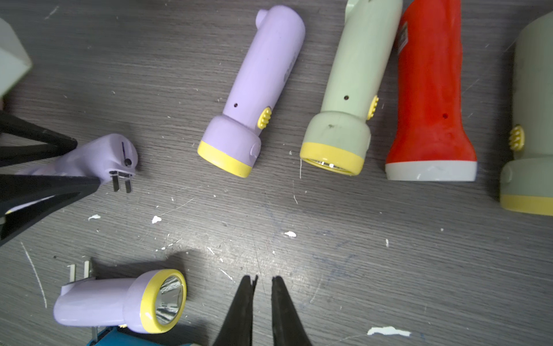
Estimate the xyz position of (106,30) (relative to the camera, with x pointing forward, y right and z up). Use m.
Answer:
(0.204, -0.168, 0.141)

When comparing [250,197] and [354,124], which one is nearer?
[354,124]

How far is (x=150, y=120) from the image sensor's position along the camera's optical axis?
198mm

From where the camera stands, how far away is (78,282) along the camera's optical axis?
19.6cm

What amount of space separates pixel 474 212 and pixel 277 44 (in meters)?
0.19

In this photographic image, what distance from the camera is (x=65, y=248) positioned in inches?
8.73

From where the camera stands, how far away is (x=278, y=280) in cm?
8.7

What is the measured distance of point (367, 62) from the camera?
128mm

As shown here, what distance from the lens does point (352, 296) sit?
0.17 meters

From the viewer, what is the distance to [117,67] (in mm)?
202

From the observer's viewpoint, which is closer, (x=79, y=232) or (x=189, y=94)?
(x=189, y=94)

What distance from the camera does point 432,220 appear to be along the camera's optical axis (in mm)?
156

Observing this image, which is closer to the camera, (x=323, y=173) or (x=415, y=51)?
(x=415, y=51)

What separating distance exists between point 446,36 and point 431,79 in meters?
0.03

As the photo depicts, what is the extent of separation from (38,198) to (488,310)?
0.34 meters

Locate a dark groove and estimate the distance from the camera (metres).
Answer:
[123,150], 0.177 metres

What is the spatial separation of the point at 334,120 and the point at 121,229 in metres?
0.23

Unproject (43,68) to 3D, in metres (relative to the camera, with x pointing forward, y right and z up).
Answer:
(0.219, -0.252, 0.112)
